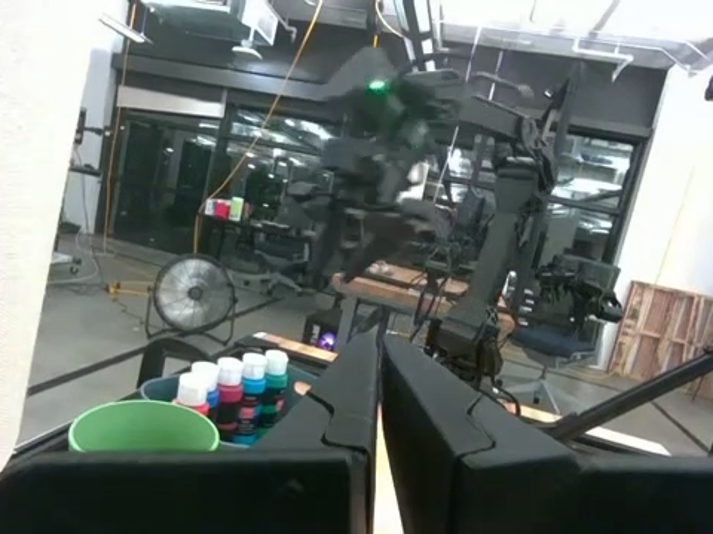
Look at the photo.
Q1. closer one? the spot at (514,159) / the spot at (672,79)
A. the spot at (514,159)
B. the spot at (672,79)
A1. A

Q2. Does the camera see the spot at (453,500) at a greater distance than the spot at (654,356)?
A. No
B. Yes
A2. A

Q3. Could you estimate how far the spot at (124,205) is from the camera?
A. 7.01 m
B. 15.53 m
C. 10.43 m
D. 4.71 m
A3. D

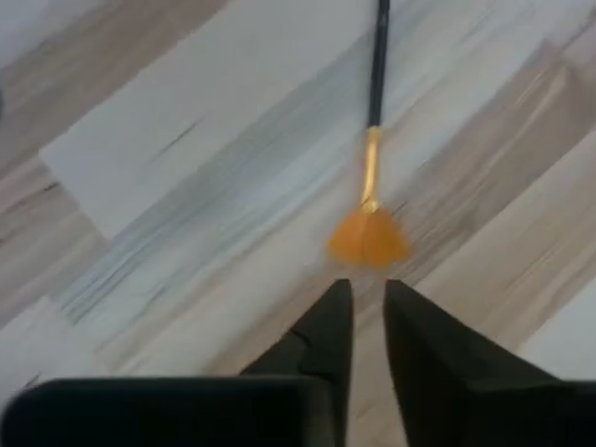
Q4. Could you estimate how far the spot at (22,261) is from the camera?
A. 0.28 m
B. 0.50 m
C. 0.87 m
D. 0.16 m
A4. D

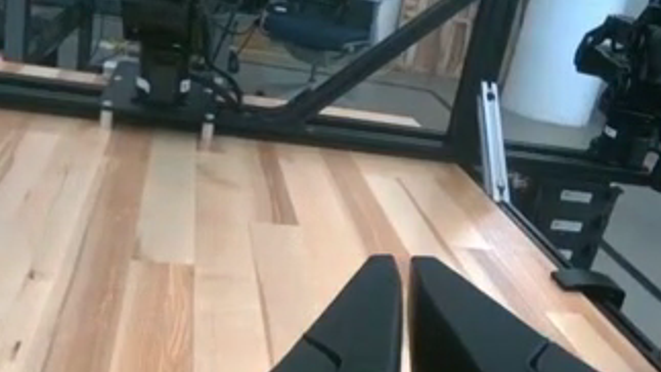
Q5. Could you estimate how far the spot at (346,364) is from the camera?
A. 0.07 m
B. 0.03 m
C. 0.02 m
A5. A

